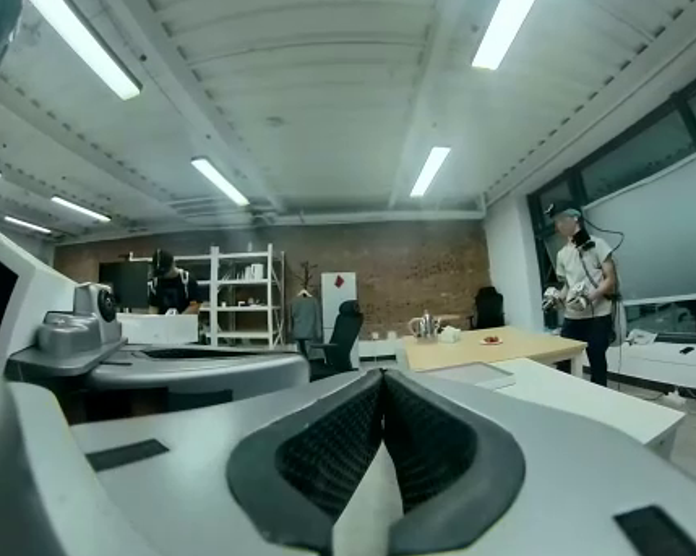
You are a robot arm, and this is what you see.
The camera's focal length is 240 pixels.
> From the camera, how far is the spot at x=534, y=99? Round it.
1.5 meters
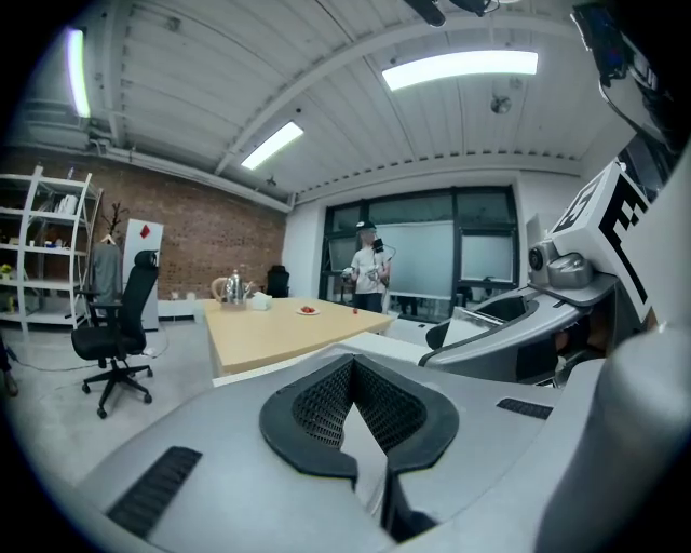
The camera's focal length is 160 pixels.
> From the camera, how far is the spot at x=422, y=136? Round it.
1.6 meters
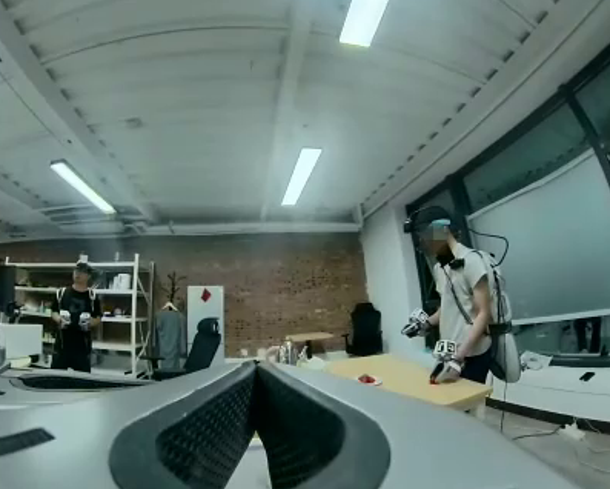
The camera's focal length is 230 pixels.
> From the camera, how far is the spot at x=163, y=239? Round it.
3.5 meters
